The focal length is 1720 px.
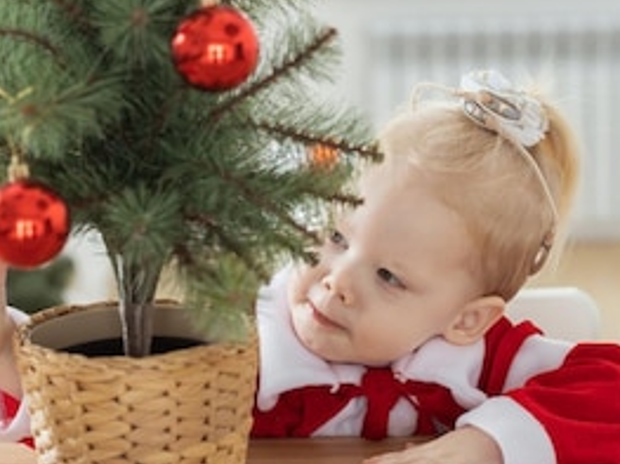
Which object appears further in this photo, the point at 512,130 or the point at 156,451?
the point at 512,130

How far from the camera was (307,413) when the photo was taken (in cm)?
150

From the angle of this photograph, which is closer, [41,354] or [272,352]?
[41,354]

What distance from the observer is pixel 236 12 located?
1.07 meters

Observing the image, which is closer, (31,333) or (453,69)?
(31,333)

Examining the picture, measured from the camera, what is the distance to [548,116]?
60.7 inches

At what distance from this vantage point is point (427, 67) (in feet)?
18.3

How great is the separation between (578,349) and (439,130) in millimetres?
224

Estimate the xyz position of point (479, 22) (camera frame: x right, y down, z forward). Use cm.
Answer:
(54, -67, 551)

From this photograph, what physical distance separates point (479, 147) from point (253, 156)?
1.36 feet

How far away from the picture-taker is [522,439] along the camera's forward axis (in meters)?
1.30

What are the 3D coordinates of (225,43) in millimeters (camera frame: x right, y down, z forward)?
(-52, -115, 1050)

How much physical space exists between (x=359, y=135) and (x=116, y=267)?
20 centimetres

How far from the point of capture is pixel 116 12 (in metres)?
1.08

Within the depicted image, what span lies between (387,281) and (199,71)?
0.50 m

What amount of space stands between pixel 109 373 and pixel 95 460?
0.07 m

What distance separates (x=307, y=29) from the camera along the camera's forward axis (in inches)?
45.0

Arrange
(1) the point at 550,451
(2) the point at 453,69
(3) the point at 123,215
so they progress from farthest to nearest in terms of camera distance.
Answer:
(2) the point at 453,69 > (1) the point at 550,451 > (3) the point at 123,215

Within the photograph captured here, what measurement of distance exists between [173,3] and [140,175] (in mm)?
118

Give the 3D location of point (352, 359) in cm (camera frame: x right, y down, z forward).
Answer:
(4, 11, 152)

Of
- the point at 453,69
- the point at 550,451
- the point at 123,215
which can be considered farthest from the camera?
the point at 453,69

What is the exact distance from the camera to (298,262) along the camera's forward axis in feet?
3.78

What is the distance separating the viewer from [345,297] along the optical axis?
4.91 ft
